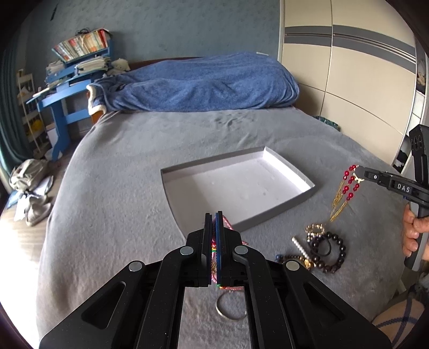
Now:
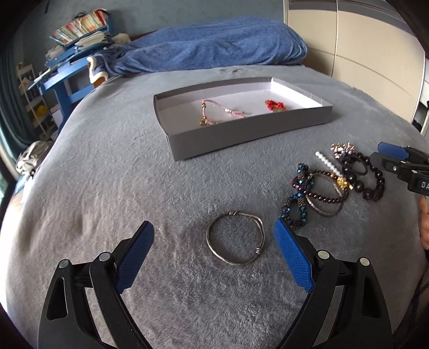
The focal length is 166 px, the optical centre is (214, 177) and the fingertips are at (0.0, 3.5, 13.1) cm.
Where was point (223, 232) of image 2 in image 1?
[225, 303]
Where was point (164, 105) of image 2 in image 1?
[169, 177]
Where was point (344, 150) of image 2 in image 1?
[315, 234]
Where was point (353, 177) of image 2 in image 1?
[317, 258]
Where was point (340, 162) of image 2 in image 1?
[310, 245]
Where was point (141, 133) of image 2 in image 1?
[153, 211]
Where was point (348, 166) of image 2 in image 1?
[314, 250]
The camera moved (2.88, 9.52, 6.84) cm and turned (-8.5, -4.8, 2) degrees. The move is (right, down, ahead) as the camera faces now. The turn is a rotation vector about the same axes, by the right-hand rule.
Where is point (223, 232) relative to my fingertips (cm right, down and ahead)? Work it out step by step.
In image 1: (225, 303)
Lens distortion: too large to triangulate
Depth by eye ≈ 12.6 cm
Right of the camera ≈ 0.7 cm
Down from the camera ≈ 4.4 cm
From the fingertips = (right, down, depth) - fingertips = (0.7, 4.4, 12.6) - (0.0, 3.5, 13.1) = (0.7, 0.9, -0.5) cm
Is that point where the fingertips would close? yes
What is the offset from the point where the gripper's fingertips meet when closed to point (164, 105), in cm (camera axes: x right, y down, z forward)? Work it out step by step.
In image 1: (169, 177)
Lens distortion: too large to triangulate
Depth by eye ≈ 30.0 cm
Right of the camera ≈ -10.0 cm
Down from the camera ≈ -14.6 cm
From the fingertips = (right, down, depth) - fingertips = (-10.0, -14.6, 30.0) - (0.0, 3.5, 13.1) = (-10.0, -18.1, 16.9) cm
Is that point where the fingertips would close? no
